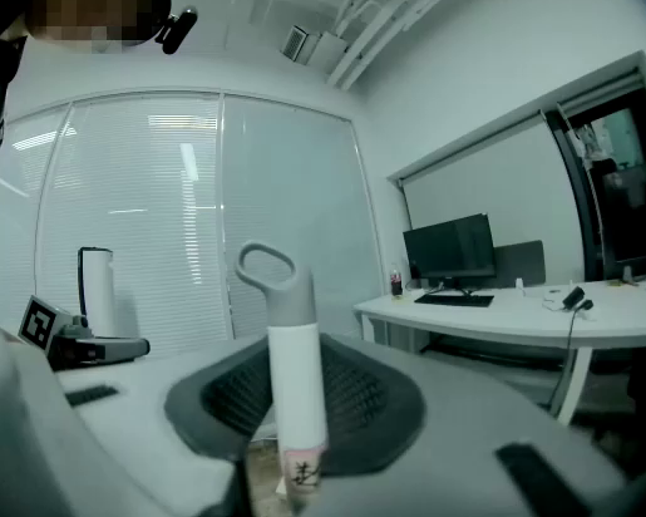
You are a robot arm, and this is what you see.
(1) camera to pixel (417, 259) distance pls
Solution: approximately 52.0 inches
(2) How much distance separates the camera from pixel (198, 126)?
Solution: approximately 34.3 inches
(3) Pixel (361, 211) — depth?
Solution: approximately 57.4 inches
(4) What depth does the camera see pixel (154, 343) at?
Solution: approximately 28.1 inches
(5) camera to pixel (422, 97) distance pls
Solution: approximately 44.7 inches
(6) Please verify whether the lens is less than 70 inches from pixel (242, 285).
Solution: yes
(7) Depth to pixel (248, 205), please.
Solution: approximately 40.4 inches
